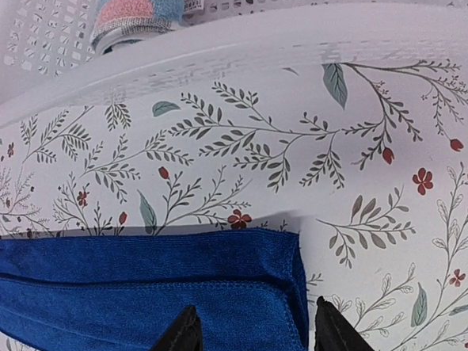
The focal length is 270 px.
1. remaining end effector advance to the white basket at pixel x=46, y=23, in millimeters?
105 millimeters.
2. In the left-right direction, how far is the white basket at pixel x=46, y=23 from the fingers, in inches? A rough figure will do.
6 inches left.
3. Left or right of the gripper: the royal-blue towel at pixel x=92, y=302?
Left.
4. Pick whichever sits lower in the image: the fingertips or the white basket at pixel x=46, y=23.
The fingertips.
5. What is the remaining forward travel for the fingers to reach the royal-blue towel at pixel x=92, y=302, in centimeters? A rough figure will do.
6 centimeters.
